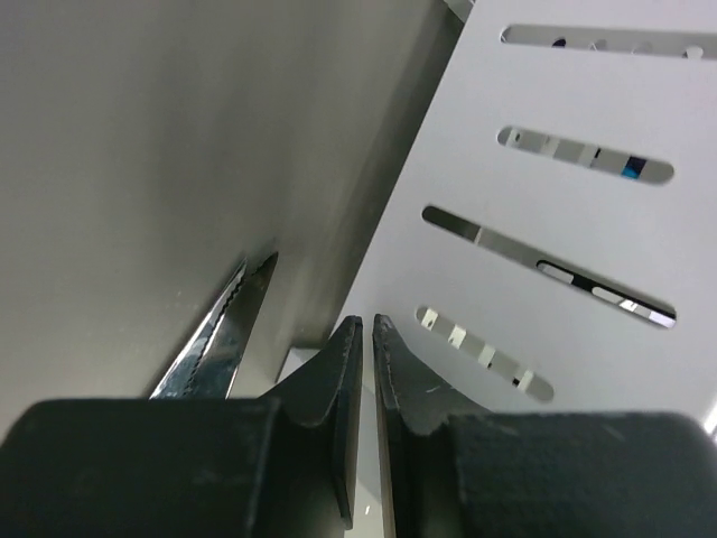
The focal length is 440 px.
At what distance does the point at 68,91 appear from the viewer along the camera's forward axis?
0.102 m

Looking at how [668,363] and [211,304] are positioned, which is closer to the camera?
[668,363]

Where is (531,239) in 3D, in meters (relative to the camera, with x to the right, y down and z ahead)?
(0.047, -0.008, 0.122)

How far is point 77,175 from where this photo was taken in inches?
4.35

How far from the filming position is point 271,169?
0.480 ft

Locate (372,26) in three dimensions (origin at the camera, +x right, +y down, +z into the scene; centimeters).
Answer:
(0.3, -8.3, 14.9)

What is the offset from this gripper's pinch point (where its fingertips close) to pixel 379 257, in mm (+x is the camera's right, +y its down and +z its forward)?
(4, -24, 10)

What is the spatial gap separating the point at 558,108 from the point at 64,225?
13.7 cm

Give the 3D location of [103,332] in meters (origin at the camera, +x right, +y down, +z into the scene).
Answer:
(-0.079, 0.019, 0.131)

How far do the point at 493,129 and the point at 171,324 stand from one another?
12.1cm

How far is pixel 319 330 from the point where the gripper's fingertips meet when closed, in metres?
0.050

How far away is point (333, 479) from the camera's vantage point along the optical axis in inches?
2.62

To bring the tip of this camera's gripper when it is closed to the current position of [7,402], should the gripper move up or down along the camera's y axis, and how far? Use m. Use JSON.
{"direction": "down", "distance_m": 0.018}

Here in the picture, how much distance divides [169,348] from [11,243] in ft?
0.186

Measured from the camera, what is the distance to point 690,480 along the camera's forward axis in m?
0.030

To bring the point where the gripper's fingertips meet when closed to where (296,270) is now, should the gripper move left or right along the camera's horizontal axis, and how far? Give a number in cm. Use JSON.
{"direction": "left", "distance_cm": 2.7}

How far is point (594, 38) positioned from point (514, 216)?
5.4 centimetres

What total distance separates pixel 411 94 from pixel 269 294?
96mm

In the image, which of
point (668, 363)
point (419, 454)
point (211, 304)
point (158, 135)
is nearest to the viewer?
point (419, 454)

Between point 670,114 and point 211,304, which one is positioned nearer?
point 670,114

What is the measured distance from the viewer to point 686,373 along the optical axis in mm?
96

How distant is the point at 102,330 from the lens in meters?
0.131

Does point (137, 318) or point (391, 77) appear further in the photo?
point (391, 77)

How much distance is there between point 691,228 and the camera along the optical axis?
0.098 metres

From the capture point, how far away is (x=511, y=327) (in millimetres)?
122

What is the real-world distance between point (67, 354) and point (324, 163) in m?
0.101

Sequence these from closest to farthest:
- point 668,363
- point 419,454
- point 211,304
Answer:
point 419,454, point 668,363, point 211,304
